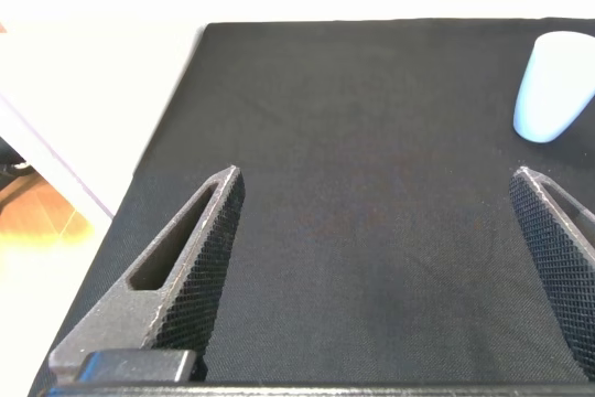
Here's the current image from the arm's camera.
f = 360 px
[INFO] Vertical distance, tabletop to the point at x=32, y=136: 56 mm
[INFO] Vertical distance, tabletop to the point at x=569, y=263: 212 mm
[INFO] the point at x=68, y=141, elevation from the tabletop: 38 mm
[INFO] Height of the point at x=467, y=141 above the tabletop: 0 mm
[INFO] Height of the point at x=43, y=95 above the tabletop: 83 mm
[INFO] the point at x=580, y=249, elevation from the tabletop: 218 mm
